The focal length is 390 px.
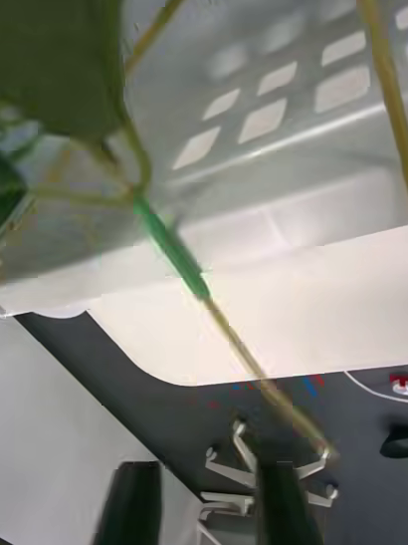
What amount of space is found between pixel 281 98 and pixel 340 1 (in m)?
0.050

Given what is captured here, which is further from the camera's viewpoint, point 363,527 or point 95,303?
point 363,527

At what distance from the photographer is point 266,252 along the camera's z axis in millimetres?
104

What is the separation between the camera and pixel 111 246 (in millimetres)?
123

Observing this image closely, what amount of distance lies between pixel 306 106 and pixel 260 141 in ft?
0.066

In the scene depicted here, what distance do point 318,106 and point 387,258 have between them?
0.432 feet

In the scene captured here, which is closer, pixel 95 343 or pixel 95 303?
pixel 95 303

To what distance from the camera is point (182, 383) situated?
0.375 m

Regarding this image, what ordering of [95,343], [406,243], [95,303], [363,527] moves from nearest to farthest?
1. [406,243]
2. [95,303]
3. [95,343]
4. [363,527]

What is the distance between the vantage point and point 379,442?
5.689 ft

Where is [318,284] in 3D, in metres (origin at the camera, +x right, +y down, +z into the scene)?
(0.074, 0.008, 0.249)

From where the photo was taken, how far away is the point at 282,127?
0.122 meters

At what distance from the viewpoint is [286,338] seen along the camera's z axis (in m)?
0.291

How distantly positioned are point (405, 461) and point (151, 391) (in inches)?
48.69

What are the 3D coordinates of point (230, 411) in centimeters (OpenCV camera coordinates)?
(12.5, 66.3, 184.0)

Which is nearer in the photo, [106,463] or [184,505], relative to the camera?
[106,463]

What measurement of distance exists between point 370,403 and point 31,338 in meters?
1.619

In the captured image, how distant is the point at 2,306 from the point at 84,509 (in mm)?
2162

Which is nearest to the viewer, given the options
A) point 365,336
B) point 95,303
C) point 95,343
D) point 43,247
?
point 43,247

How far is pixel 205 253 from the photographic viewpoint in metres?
0.110

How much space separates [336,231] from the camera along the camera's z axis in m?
0.096

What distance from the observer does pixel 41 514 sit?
176.2cm

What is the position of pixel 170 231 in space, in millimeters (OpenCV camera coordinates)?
(-10, -12, 112)
